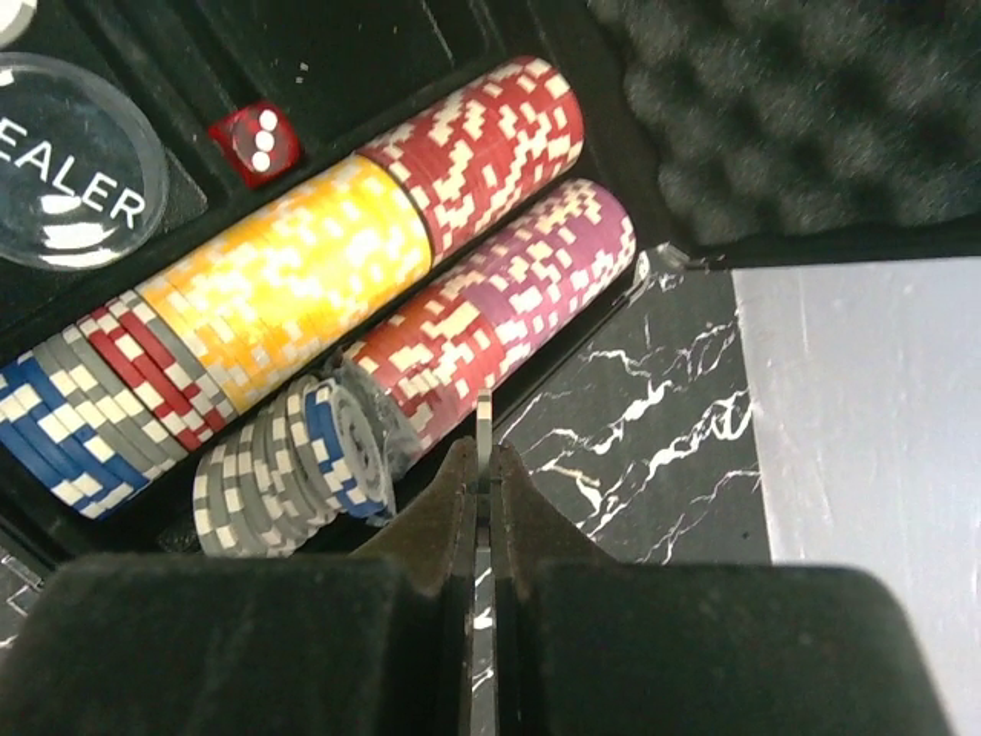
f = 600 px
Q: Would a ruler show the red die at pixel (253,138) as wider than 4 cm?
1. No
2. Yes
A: 1
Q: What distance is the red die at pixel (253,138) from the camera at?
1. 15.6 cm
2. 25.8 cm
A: 1
